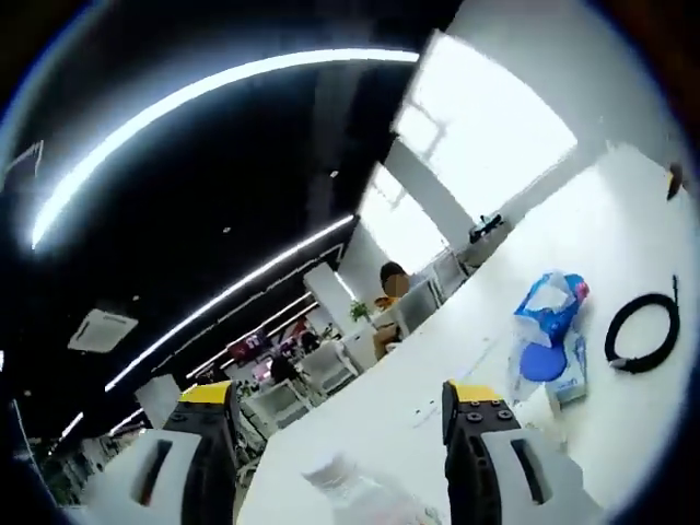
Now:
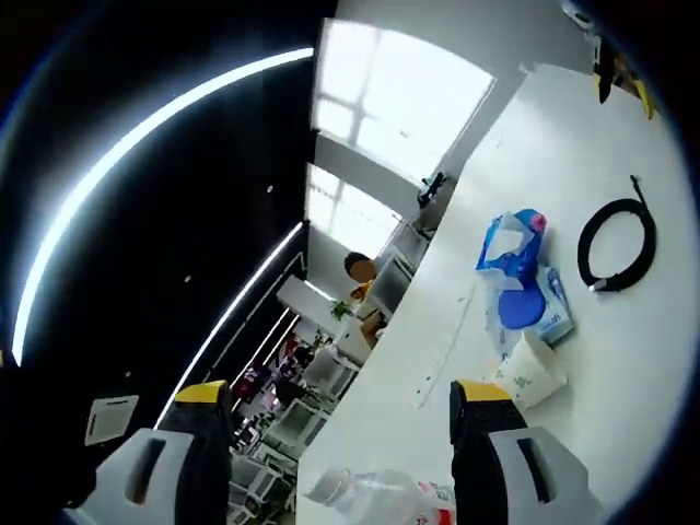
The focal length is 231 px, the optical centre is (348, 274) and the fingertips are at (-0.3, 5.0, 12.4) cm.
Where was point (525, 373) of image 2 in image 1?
[533, 421]
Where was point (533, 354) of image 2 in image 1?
[544, 407]
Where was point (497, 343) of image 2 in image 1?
[511, 389]
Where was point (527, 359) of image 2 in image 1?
[537, 410]
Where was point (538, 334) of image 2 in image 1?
[552, 391]
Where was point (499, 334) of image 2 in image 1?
[515, 381]
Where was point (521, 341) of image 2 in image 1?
[534, 393]
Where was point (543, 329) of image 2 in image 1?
[557, 388]
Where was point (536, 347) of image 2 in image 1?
[550, 400]
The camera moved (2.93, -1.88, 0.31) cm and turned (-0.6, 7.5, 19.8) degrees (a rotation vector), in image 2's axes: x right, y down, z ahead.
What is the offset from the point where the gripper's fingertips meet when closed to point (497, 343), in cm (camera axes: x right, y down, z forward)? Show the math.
In image 1: (511, 389)
Lens distortion: large, but it mostly cancels out here
Without the rotation = (511, 389) rotated by (0.6, -7.5, -19.8) degrees = (495, 325)
Disparity in y = 325 - 343 = -18 px
Pixels from centre = 325 - 274 = 51 px
Depth = (focal length · move down - pixels from centre · move ahead) / disparity = (231 · (-1.88) - 51 · 0.31) / (-18) = (-434.28 - 15.81) / (-18) = -450.09 / (-18) = 25.0 cm
Right of the camera ≈ 19.6 cm
Down from the camera ≈ 9.1 cm
Offset = (right, down, depth) - fingertips = (19.6, 9.1, 25.0) - (-0.3, 5.0, 12.4) = (19.9, 4.1, 12.6) cm
Between the fingers? no
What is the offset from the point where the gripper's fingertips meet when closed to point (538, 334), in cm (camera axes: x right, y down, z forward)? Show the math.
In image 1: (552, 391)
Lens distortion: too large to triangulate
Depth by eye ≈ 19.2 cm
Right of the camera ≈ 21.8 cm
Down from the camera ≈ 6.8 cm
Offset = (right, down, depth) - fingertips = (21.8, 6.8, 19.2) - (-0.3, 5.0, 12.4) = (22.1, 1.8, 6.8) cm
Between the fingers? no
